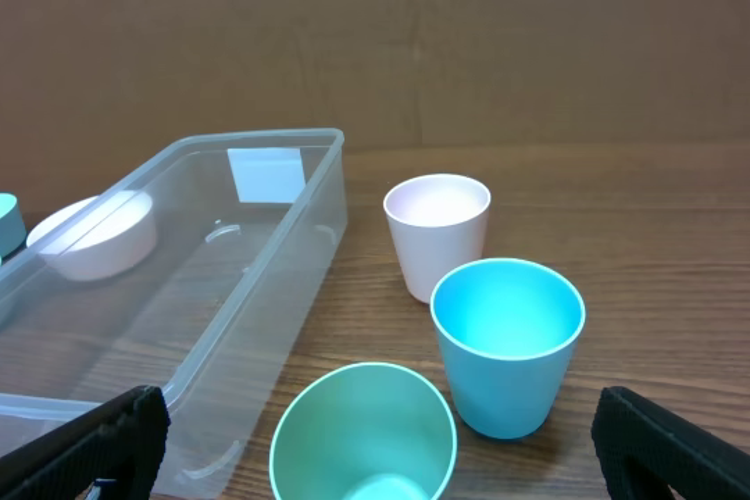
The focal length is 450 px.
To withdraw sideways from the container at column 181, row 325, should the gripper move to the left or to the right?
Right
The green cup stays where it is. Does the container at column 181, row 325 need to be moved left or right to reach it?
Right
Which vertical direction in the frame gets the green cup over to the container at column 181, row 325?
Up
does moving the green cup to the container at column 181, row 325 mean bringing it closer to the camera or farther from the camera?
Farther
